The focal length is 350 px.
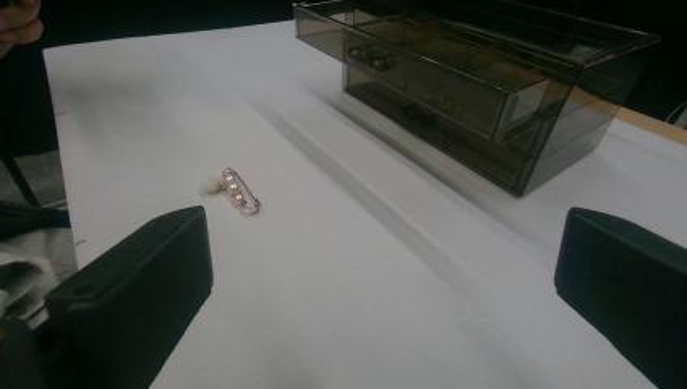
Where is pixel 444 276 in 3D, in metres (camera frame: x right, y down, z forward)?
(0.061, 0.050, 0.213)

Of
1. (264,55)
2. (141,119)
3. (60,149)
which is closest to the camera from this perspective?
(60,149)

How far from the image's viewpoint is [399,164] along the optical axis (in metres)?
0.303

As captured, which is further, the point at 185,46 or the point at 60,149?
the point at 185,46

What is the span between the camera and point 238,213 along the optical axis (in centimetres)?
24.4

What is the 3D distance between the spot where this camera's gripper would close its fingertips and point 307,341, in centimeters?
9.6

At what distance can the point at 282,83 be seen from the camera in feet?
1.375

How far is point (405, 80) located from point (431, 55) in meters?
0.074

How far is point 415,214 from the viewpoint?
0.254 metres

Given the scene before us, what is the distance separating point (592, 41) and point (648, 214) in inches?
5.79

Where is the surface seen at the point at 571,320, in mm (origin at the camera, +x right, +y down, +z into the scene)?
(127, 70, 195)

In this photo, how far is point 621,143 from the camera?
35.2 cm

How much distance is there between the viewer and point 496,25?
13.64 inches

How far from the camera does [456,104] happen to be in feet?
0.697

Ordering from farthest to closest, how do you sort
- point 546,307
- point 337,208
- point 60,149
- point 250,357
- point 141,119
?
point 141,119 → point 60,149 → point 337,208 → point 546,307 → point 250,357

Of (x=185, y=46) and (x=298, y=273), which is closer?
(x=298, y=273)

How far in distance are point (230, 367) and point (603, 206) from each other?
28.7cm

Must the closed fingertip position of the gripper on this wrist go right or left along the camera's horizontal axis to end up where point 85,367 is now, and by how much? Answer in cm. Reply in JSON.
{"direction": "left", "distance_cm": 4.8}

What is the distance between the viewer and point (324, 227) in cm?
23.8

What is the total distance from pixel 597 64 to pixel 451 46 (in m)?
0.100

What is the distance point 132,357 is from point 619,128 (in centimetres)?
47.0

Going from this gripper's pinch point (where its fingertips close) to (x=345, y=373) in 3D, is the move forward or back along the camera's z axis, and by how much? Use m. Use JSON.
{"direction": "forward", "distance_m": 0.052}

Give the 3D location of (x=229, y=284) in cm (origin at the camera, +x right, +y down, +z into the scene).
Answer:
(-6.4, 5.1, 19.9)

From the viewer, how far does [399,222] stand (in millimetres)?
246

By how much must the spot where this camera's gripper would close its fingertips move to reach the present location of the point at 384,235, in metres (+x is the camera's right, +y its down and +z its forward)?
(0.019, 0.021, 0.123)

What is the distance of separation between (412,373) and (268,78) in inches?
14.44

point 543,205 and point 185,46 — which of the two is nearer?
point 543,205
